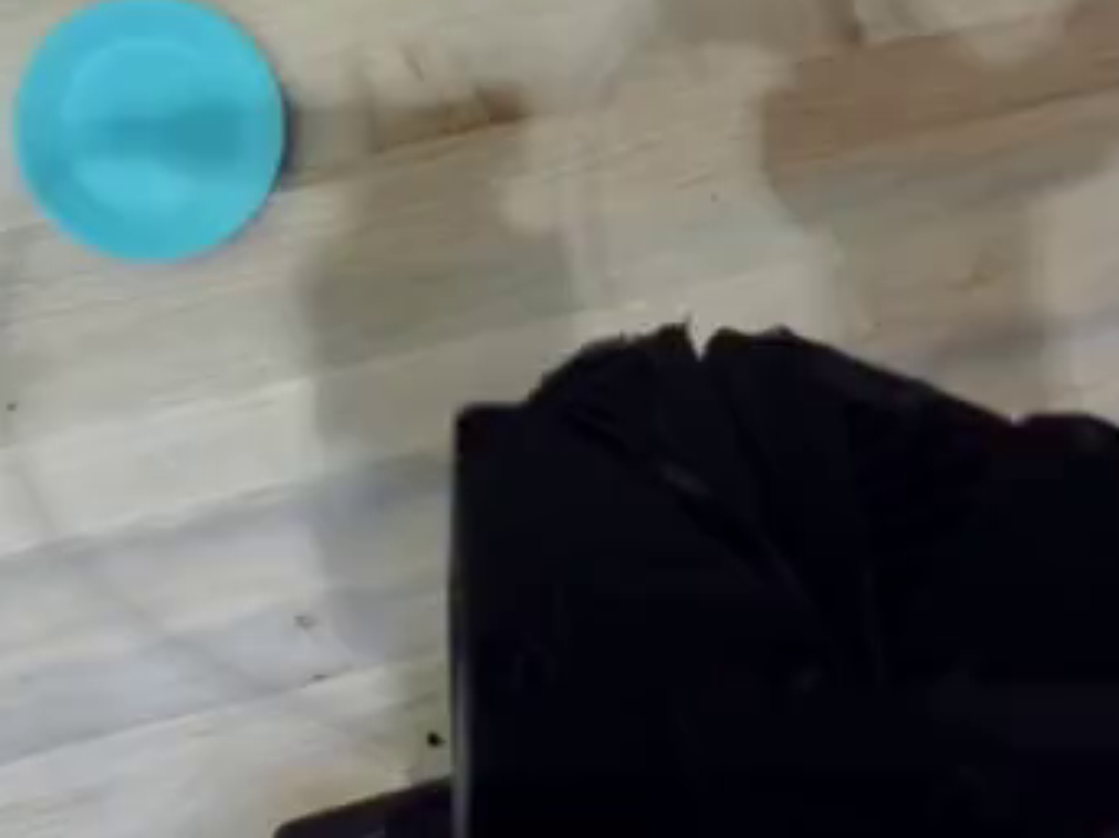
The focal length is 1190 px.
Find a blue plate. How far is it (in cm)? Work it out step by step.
Position in the image: (151, 105)
Edge pixels: (17, 127), (282, 127)
Size in the image = 282 - 17 = 265 px
True size ~ 11.4 cm
Distance from the camera = focal length * true size / size in the image = 1190 * 11.4 / 265 = 51.2 cm
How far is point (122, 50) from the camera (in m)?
0.517
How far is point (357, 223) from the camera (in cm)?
53.5
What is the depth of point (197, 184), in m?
0.521
